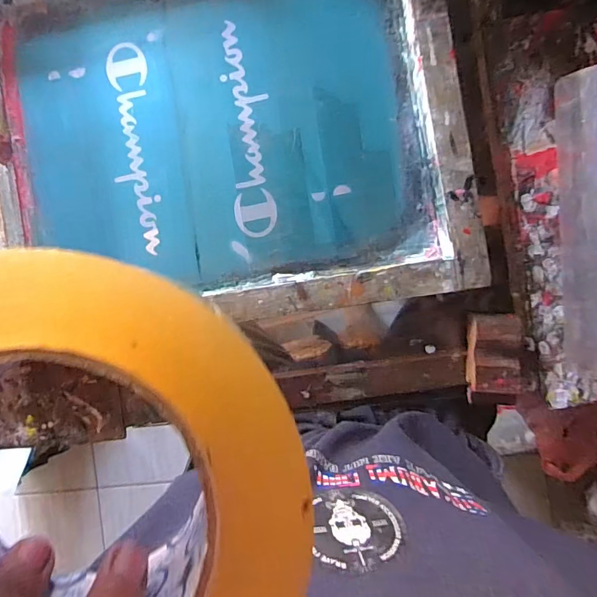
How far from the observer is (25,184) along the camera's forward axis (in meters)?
0.501

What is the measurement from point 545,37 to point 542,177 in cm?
16.0

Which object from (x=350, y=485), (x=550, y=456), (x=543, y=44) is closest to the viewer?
(x=350, y=485)

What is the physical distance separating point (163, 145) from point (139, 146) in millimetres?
31

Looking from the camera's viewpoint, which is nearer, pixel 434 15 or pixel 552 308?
pixel 434 15

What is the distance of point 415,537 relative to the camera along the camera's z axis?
0.275 meters

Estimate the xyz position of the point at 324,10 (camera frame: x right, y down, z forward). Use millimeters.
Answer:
(30, -347, 487)

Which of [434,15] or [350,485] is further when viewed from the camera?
[434,15]

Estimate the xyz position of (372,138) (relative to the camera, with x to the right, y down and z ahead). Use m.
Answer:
(0.086, -0.191, 0.499)

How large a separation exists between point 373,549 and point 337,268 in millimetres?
308

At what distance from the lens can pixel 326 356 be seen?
0.655 m

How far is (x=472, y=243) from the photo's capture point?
1.552ft

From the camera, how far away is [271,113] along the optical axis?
0.495 m

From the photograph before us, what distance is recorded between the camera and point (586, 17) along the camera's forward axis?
1.612 ft

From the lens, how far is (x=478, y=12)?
49.8 centimetres

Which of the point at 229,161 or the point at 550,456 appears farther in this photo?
the point at 550,456

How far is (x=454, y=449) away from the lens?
447 mm

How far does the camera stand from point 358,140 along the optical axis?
0.499 meters

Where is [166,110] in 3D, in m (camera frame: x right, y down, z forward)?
(-0.164, -0.234, 0.492)

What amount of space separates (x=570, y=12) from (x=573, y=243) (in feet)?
0.865

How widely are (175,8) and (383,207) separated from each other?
0.353 meters

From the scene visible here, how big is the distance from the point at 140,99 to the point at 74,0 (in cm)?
15.2

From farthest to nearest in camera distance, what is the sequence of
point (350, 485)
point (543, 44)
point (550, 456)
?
point (550, 456) > point (543, 44) > point (350, 485)
